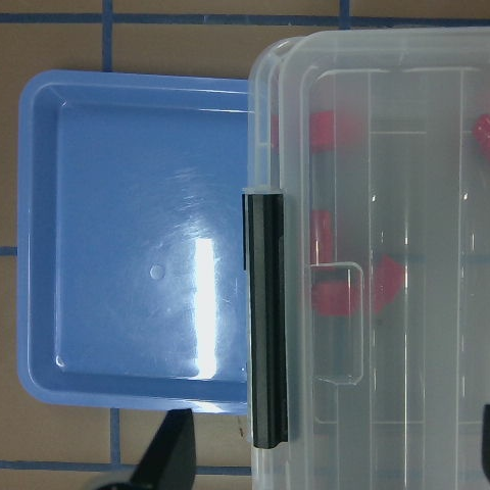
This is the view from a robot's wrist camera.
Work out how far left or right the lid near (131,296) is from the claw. Something like 7.4 inches to the left.
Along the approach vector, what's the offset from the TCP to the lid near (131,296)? 12.8 inches from the fingertips.
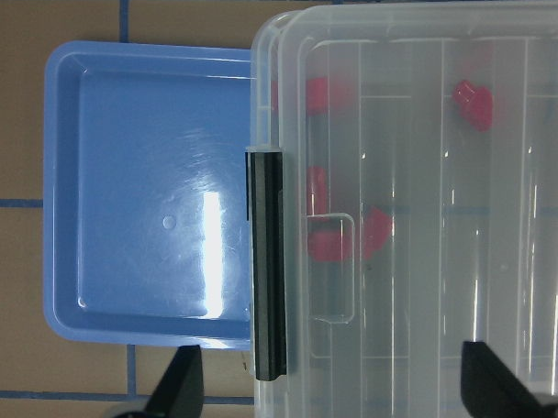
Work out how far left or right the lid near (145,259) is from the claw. Something like 7.4 inches to the left.
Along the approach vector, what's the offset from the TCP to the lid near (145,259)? 12.7 inches from the fingertips.
